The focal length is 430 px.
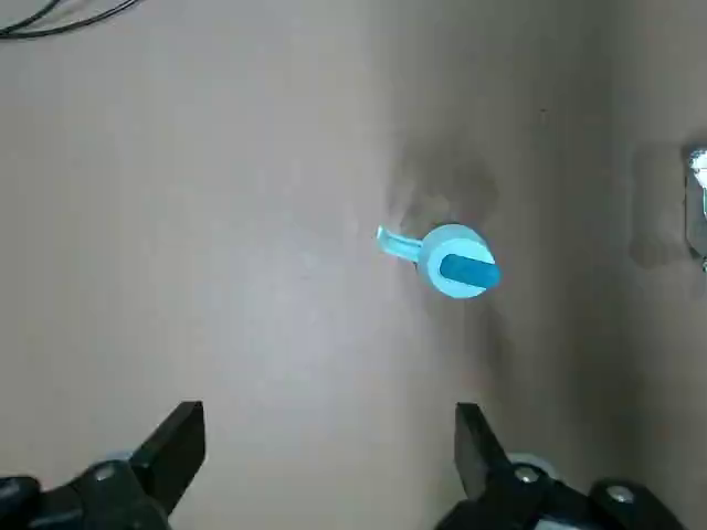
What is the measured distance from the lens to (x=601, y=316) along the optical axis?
57.9 centimetres

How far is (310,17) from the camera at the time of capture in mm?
509

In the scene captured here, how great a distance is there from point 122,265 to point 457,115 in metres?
0.483

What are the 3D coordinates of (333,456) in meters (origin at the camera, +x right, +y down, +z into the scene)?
(-0.033, 0.274, 0.631)

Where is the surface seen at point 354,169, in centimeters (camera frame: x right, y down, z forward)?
(-0.2, -12.9, 54.5)

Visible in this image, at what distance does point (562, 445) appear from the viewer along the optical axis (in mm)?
620

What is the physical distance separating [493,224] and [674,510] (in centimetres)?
52.2

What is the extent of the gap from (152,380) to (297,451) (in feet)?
0.764

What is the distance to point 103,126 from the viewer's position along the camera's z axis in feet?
1.772

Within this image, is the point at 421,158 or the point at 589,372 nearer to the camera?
the point at 421,158

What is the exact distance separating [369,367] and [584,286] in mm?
311

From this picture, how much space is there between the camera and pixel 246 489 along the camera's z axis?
645 mm

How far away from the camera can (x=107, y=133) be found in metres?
0.542

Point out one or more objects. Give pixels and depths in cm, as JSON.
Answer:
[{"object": "light blue cap", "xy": [460, 262], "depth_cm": 37.0}]

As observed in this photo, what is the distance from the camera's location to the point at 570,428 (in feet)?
2.016

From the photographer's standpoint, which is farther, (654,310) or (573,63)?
(654,310)

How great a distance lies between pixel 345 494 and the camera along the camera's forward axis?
0.644 m

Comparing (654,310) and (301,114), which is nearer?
(301,114)
